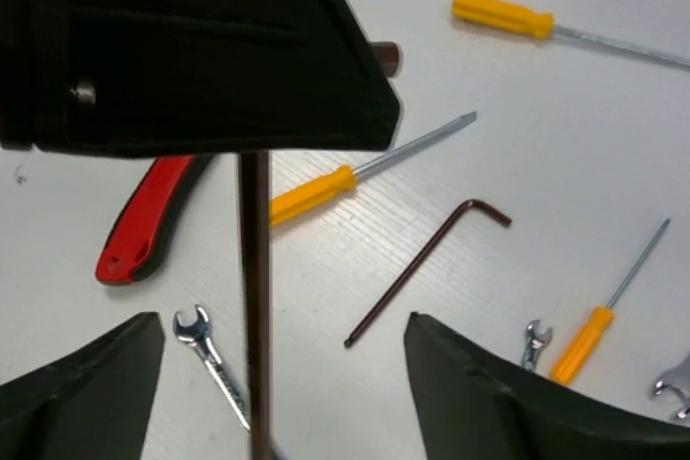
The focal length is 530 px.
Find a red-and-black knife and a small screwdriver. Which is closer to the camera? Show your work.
Red-and-black knife: pixel (140, 238), depth ≈ 34.7 cm
Small screwdriver: pixel (583, 346), depth ≈ 28.9 cm
Depths: 28.9 < 34.7
Closer to the camera: small screwdriver
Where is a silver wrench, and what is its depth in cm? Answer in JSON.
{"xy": [537, 340], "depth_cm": 30.1}
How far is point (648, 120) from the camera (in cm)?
32.9
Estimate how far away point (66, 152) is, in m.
0.093
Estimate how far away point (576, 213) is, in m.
0.320
